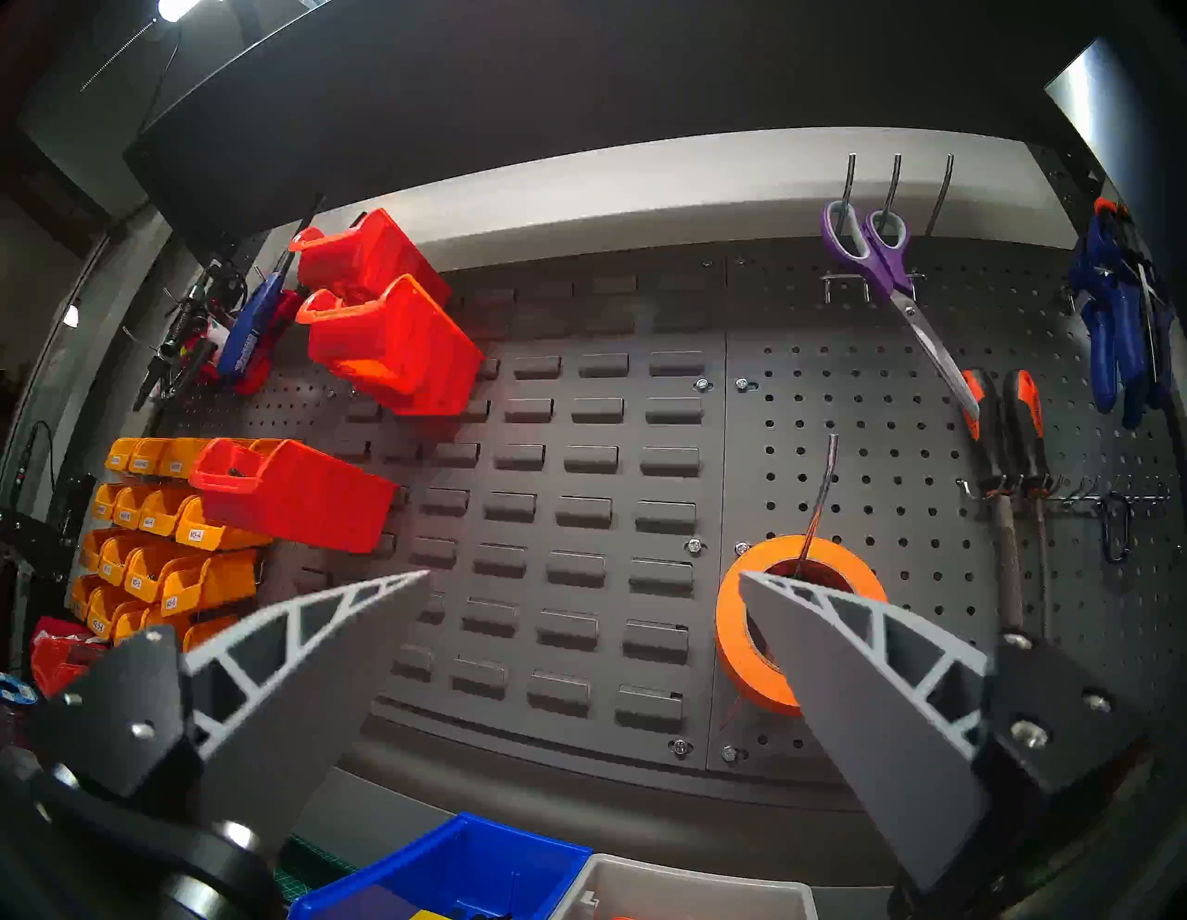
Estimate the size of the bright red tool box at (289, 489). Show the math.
Actual span ≈ 17.8 cm
Endpoints: (193, 465), (387, 514)
Span in the image = √((387 - 193)² + (514 - 465)²) = 200 px
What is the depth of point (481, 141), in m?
0.578
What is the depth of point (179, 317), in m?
0.528
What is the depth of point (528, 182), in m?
0.776
